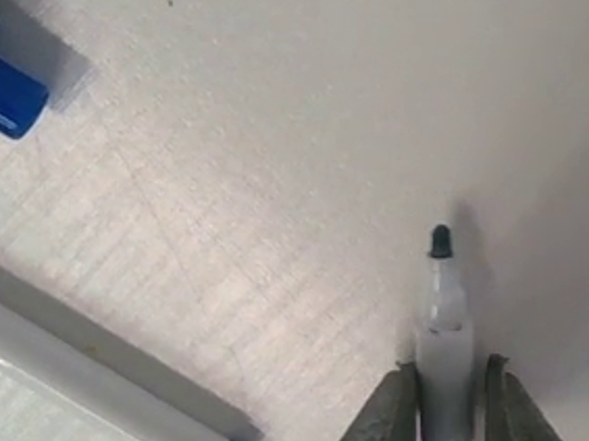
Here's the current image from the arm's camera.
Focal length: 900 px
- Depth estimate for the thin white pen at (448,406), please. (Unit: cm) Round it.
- approximately 14 cm
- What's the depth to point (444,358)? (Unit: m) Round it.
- approximately 0.14 m
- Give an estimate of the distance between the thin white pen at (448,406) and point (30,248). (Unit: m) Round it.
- approximately 0.07 m
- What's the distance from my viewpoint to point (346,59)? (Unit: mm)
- approximately 127 mm
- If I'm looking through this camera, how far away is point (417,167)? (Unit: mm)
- approximately 131 mm
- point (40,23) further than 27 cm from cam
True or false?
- false
